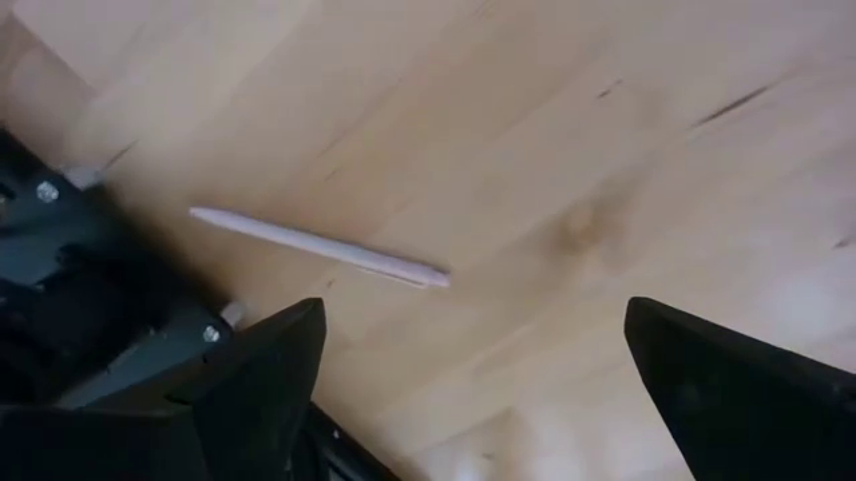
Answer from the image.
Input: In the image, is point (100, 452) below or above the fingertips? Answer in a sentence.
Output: Point (100, 452) appears below the fingertips in the image.
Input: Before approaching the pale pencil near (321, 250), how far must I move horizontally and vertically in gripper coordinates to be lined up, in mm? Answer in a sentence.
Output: It's 71 millimetres to the left and 28 millimetres down in the gripper's frame.
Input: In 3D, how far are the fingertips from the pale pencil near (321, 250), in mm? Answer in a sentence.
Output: Distance from the claw tips to the pale pencil near (321, 250) is estimated at 146 millimetres.
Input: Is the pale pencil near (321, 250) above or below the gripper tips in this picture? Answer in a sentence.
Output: In the picture, the pale pencil near (321, 250) is above the gripper tips.
